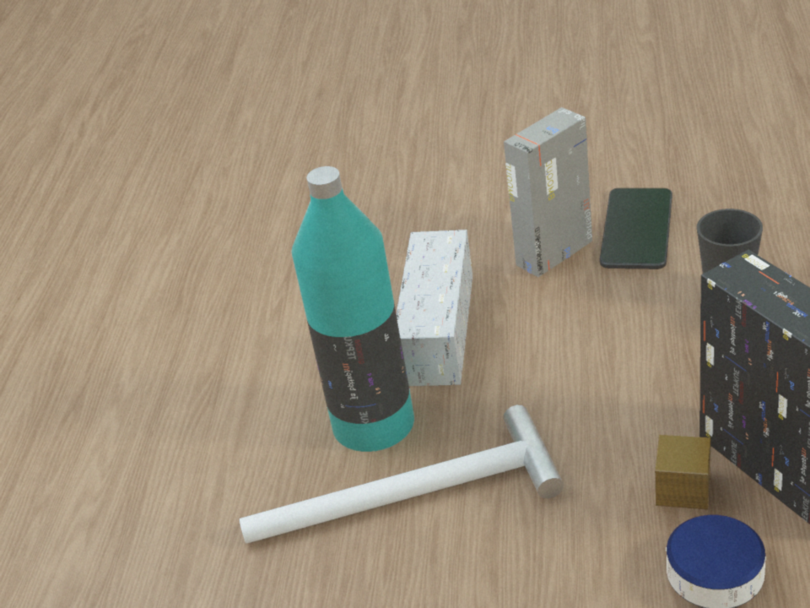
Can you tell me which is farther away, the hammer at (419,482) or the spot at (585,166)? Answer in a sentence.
The spot at (585,166) is farther.
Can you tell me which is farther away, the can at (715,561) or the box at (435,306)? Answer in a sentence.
The box is farther.
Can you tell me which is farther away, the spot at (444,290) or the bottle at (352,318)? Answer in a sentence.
The spot at (444,290) is farther.
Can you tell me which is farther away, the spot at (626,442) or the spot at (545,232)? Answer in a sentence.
The spot at (545,232) is farther.
